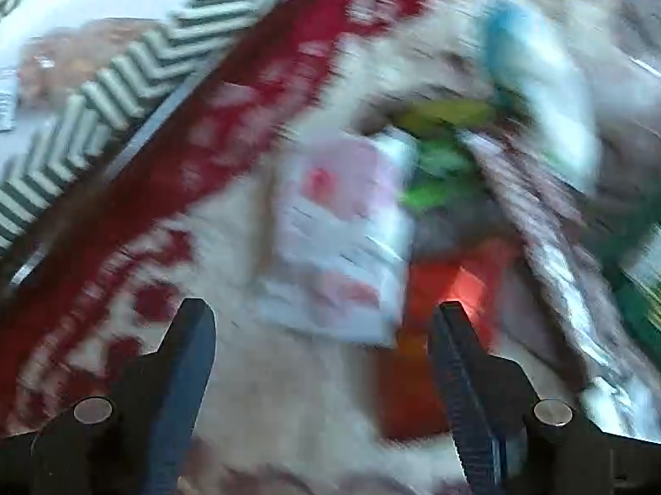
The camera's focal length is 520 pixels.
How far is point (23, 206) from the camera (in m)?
0.233
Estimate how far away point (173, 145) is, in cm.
27.1
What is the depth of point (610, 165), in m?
0.195
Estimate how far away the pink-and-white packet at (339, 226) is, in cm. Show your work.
Real span ~ 7.6 cm
Edge pixels: (324, 337), (352, 134)
Span in the image = sqrt((352 - 324)**2 + (337 - 134)**2) = 205 px
Distance = focal length * real span / span in the image = 520 * 7.6 / 205 = 19.3 cm
